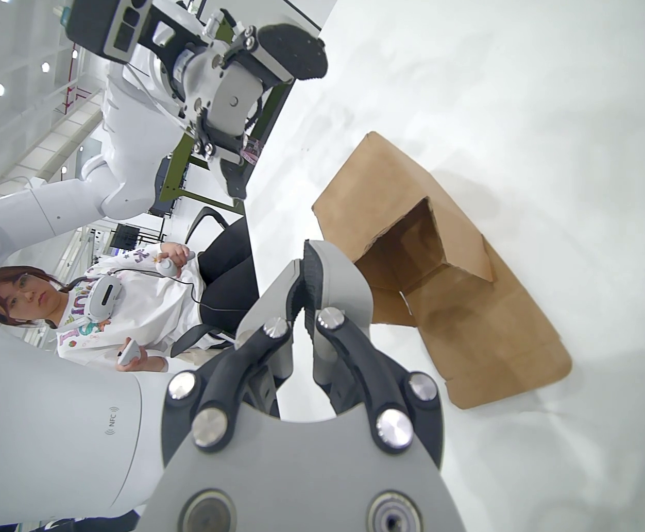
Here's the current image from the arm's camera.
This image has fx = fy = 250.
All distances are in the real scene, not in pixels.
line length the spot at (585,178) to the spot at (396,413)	18.1 centimeters
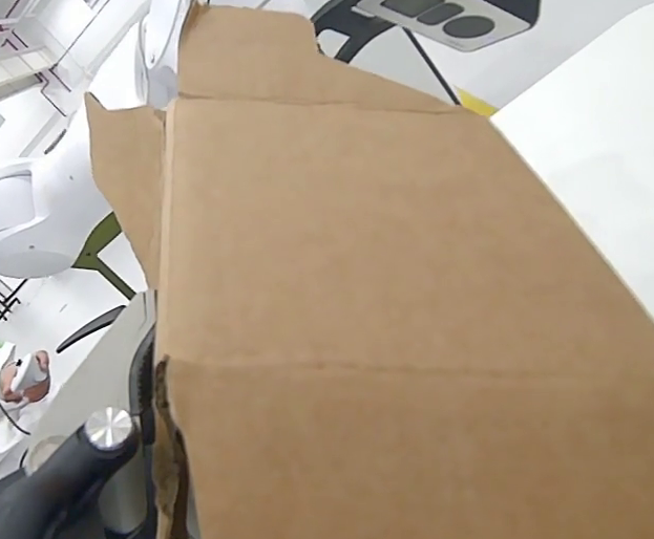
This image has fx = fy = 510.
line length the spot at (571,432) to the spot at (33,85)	654.5 centimeters
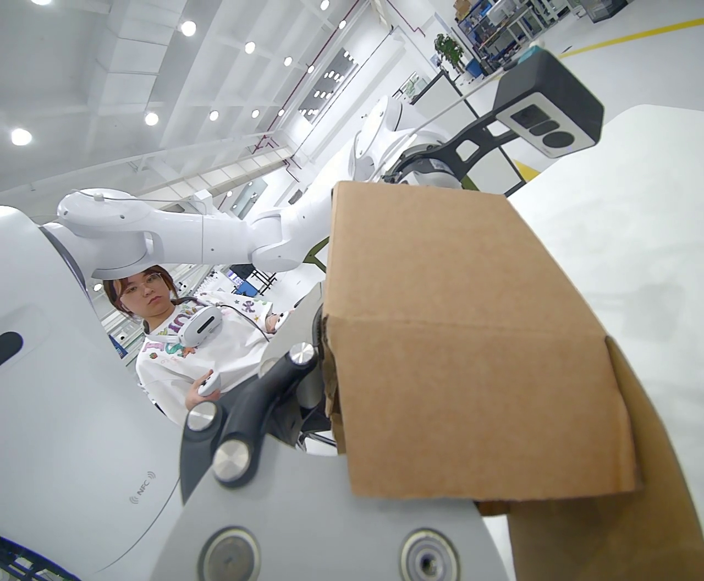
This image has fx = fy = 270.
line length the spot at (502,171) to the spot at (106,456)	147.1 centimeters
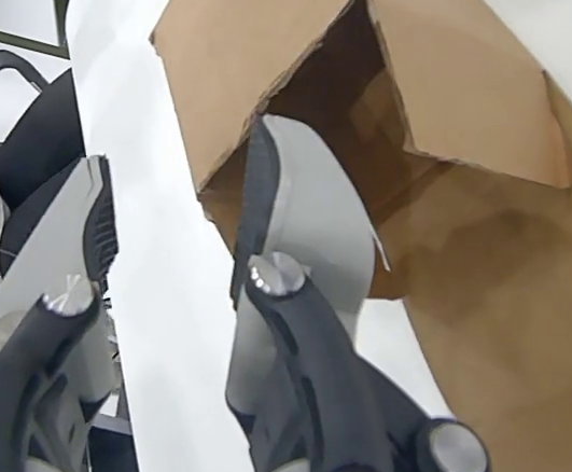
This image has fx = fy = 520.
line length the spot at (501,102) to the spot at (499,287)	6.1 centimeters
